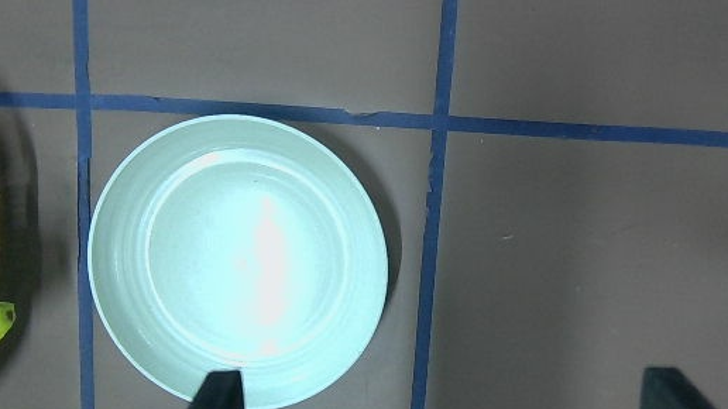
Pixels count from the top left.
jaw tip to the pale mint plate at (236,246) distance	30.9 cm.
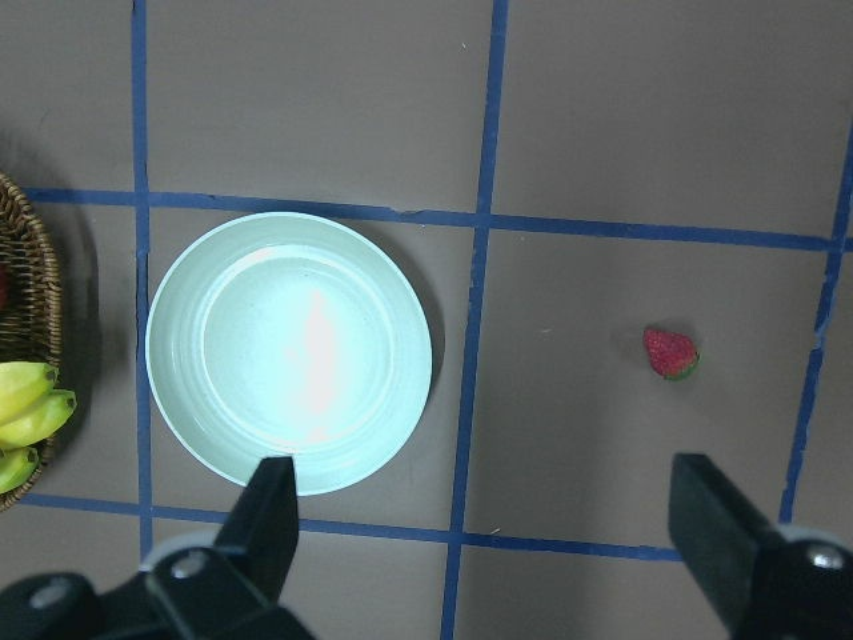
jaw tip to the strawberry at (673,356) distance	28.9 cm.
